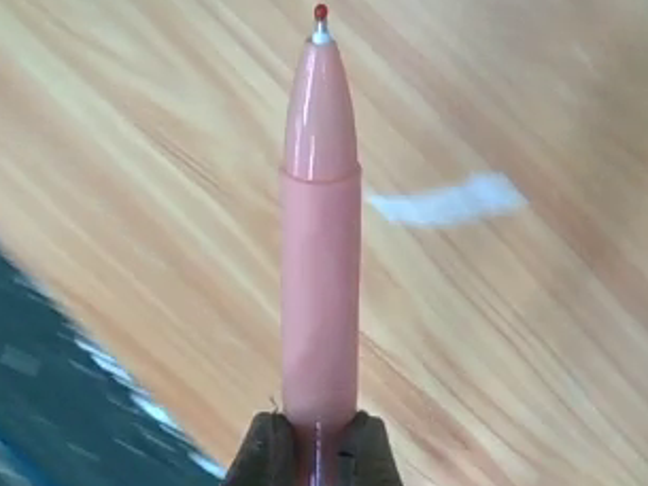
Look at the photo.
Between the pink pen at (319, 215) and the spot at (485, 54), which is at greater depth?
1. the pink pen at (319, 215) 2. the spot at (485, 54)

2

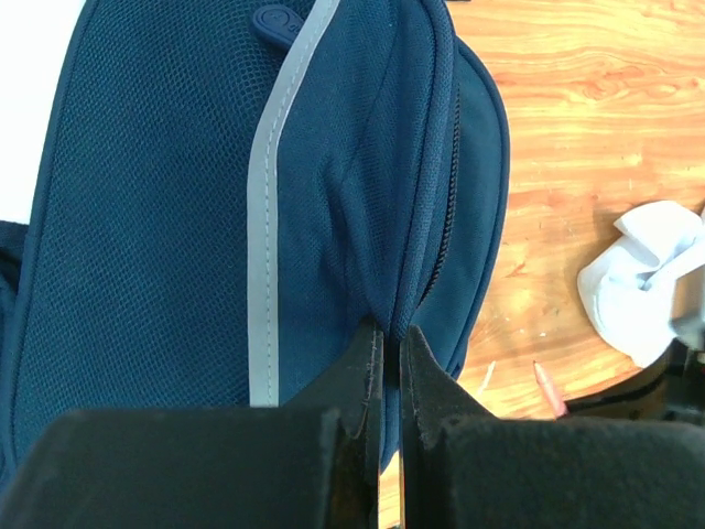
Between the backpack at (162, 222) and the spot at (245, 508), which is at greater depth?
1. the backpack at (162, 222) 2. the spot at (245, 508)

1

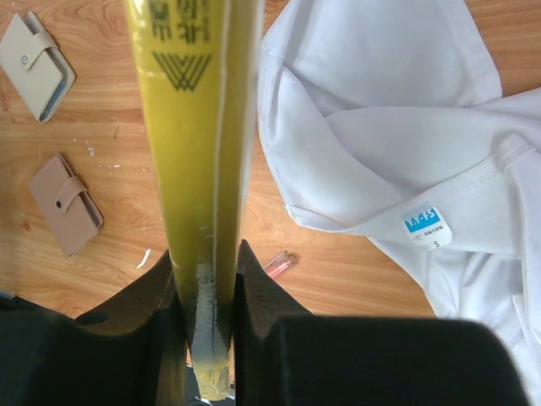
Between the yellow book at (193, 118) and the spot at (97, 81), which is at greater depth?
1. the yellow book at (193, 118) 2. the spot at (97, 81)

2

